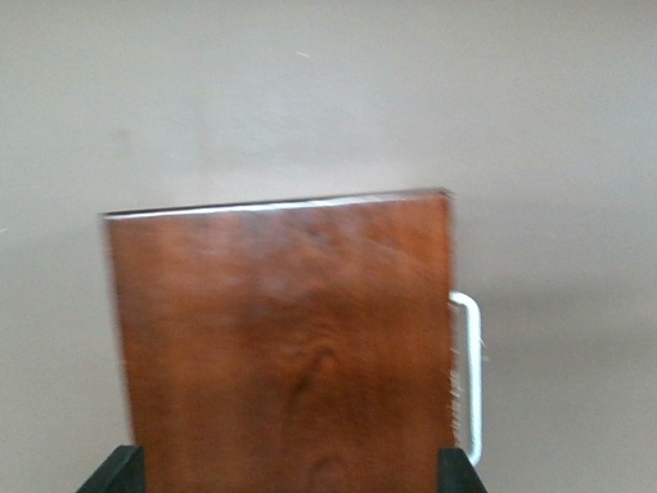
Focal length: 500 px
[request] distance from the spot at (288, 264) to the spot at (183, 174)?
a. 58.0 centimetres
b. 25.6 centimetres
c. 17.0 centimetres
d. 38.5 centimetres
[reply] b.
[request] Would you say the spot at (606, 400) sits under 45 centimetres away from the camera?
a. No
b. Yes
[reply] a.
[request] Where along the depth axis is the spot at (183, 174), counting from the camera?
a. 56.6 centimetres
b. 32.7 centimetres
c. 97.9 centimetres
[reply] a.
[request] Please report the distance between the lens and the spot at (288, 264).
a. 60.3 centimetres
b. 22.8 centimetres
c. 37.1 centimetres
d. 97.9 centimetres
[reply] c.
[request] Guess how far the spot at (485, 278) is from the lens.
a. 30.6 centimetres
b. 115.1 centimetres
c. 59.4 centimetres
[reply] c.
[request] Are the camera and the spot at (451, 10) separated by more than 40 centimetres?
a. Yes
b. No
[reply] a.
